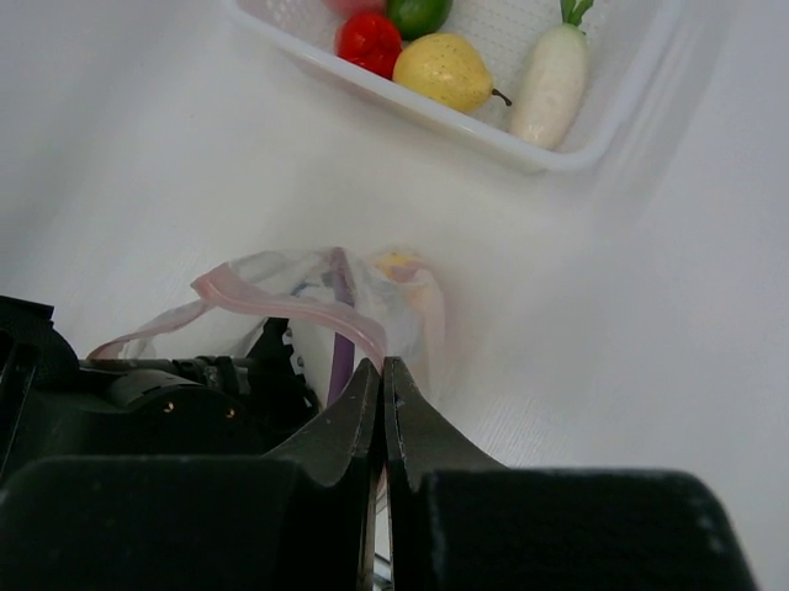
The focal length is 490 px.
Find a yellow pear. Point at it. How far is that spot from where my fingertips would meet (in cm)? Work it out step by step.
Where the fingertips would meet: at (382, 365), depth ~ 14.9 cm
Yellow pear: at (439, 67), depth ~ 40.5 cm
Ahead = object depth - fingertip depth = 40.5 - 14.9 = 25.6 cm
Right of the fingertips ~ 4.2 cm
Down from the fingertips ~ -21.7 cm
Straight-line distance = sqrt(ahead**2 + right**2 + down**2) = sqrt(25.6**2 + 4.2**2 + (-21.7)**2) = 33.8 cm
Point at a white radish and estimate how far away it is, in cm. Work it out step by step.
Location: (557, 68)
Opposite edges: (528, 62), (587, 80)
Size in the image = sqrt((587 - 528)**2 + (80 - 62)**2) = 62 px
Actual size ~ 5.5 cm
Depth = focal length * actual size / size in the image = 490 * 5.5 / 62 = 43.5 cm
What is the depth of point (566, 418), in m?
0.427
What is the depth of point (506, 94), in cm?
47.8
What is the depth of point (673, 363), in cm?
43.2
